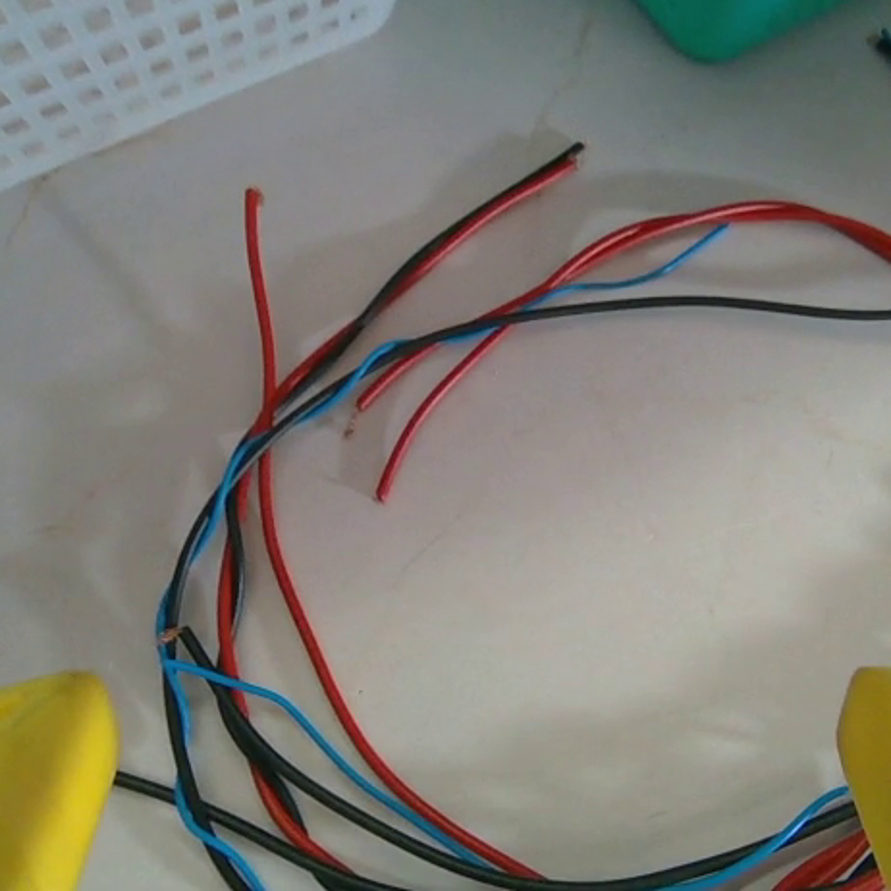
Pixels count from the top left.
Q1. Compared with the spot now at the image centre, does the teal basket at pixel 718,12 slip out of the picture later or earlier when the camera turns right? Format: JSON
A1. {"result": "later"}

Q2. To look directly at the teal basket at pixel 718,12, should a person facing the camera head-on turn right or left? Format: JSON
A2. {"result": "left"}

